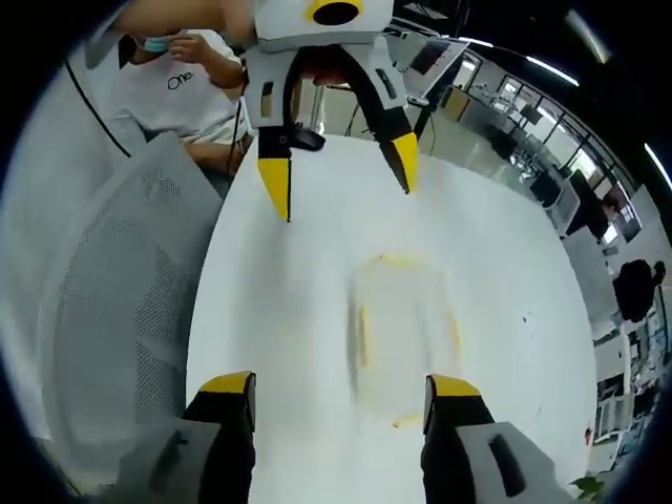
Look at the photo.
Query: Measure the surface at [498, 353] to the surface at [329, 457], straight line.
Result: roughly 31.0 centimetres
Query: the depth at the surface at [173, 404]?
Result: roughly 18.6 centimetres
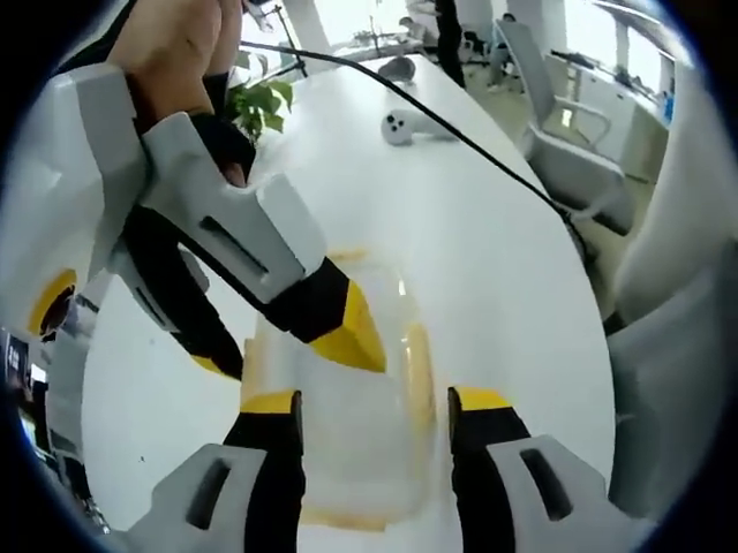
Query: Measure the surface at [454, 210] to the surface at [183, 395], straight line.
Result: roughly 40.5 centimetres
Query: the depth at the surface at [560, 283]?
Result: roughly 19.2 centimetres
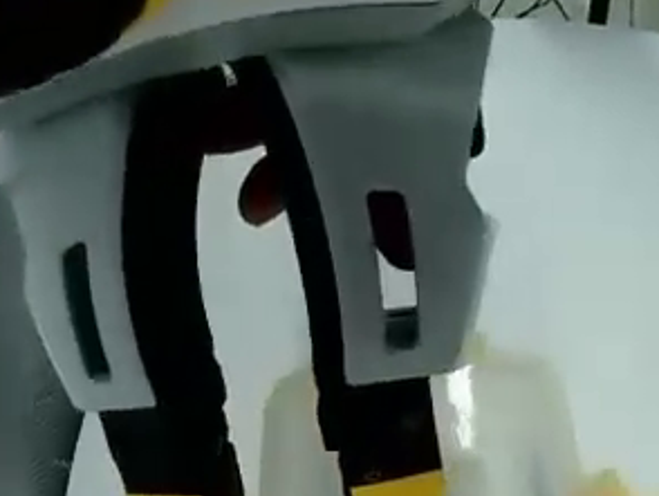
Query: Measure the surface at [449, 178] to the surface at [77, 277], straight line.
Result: roughly 6.8 centimetres
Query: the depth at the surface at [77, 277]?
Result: roughly 8.1 centimetres
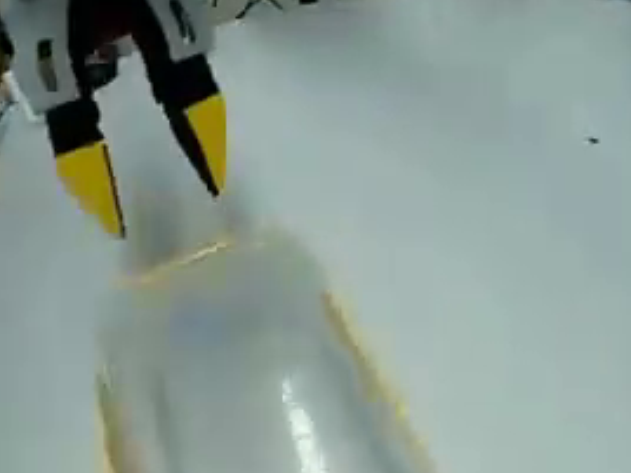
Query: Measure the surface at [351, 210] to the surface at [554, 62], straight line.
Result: roughly 38.2 centimetres
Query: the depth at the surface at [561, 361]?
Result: roughly 25.0 centimetres
